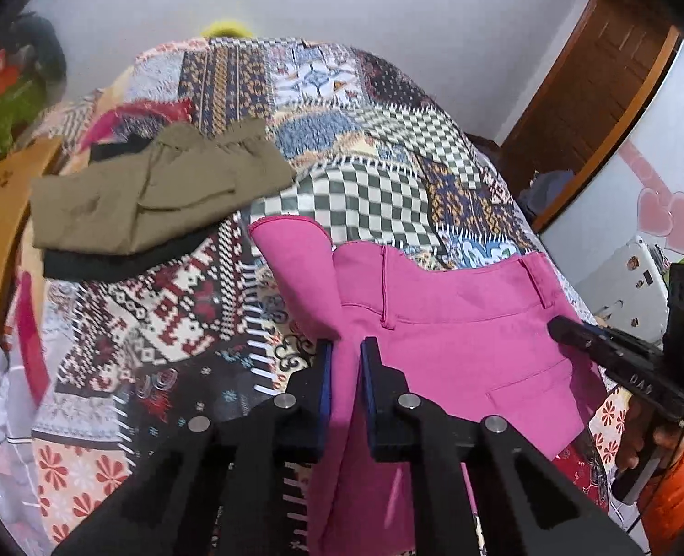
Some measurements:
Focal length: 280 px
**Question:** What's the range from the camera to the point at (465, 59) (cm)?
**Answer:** 124.3

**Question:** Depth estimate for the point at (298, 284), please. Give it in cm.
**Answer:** 13.2

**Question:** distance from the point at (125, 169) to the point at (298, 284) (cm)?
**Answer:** 32.0

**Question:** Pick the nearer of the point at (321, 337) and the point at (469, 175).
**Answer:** point at (321, 337)

